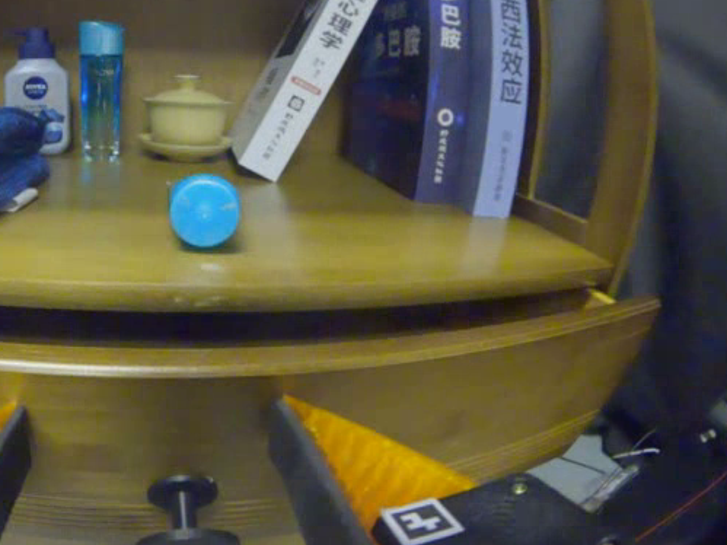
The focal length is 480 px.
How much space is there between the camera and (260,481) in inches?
6.29

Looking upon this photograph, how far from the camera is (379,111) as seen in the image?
0.412m

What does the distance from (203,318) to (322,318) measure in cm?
5.1

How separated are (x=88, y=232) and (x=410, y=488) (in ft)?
0.642

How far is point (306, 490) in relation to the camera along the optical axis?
11.4cm

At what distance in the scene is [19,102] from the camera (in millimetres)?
309

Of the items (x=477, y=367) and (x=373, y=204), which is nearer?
(x=477, y=367)

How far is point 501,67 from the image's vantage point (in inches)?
12.07

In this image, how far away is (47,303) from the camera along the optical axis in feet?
0.494

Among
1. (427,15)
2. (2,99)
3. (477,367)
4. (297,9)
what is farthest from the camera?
(297,9)

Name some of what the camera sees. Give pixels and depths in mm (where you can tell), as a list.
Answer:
- lidded tea cup (188, 118): 359 mm
- blue cylinder (204, 209): 197 mm
- countertop (83, 264): 170 mm
- clear blue bottle (99, 88)
- small white bottle (35, 91): 313 mm

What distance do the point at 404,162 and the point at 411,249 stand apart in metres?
0.142

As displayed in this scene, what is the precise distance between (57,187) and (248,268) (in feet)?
0.583

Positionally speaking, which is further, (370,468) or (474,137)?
(474,137)

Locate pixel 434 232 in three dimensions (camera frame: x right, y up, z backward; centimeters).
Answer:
(4.6, 2.7, -29.9)

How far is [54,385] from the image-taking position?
0.378 ft

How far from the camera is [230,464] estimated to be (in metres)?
0.151

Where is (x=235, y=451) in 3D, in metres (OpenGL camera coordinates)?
(-0.038, -0.071, -0.150)
